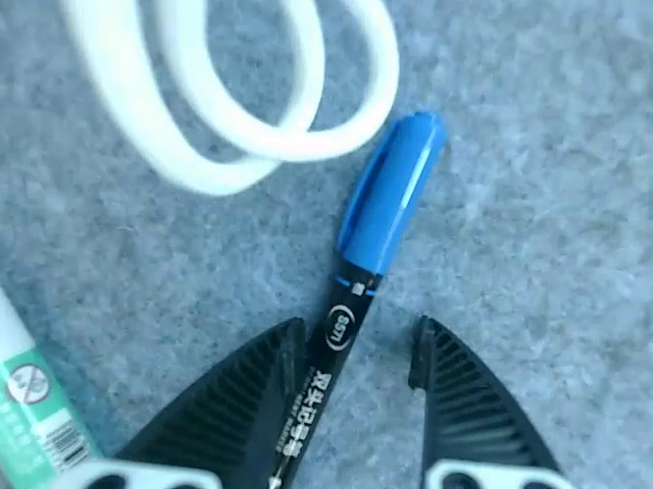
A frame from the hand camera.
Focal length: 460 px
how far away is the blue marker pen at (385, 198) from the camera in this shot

The blue marker pen at (385, 198) sits about 0.112 metres away.

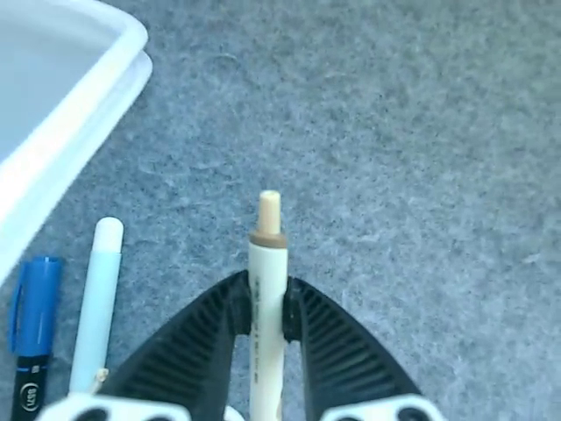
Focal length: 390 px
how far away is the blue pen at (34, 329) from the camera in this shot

The blue pen at (34, 329) sits about 0.163 metres away.

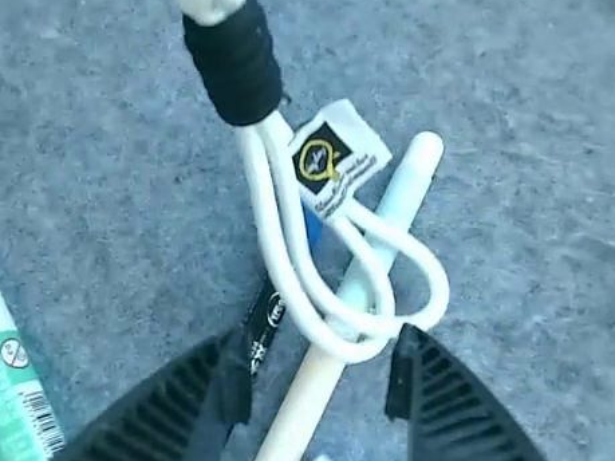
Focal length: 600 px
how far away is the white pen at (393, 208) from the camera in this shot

The white pen at (393, 208) sits about 0.195 metres away.

